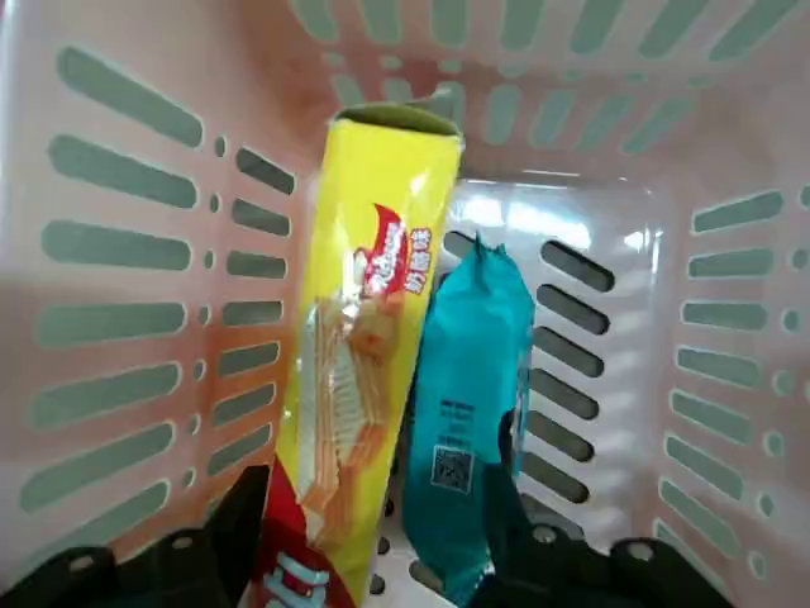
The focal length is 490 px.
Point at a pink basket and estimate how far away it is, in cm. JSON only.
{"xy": [115, 253], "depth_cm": 10.4}
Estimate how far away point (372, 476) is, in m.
0.118
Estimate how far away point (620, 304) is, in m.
0.203
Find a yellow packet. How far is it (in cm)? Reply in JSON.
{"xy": [361, 367], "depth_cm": 11.6}
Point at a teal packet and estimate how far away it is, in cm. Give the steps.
Pixel: (468, 419)
Endpoints: (431, 569), (495, 247)
Apparent size = √((495 - 431)² + (569 - 247)²) = 328 px
Real size ≈ 11.3 cm
Distance = focal length × real size / apparent size = 490 × 11.3 / 328 = 16.9 cm
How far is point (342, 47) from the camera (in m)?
0.130
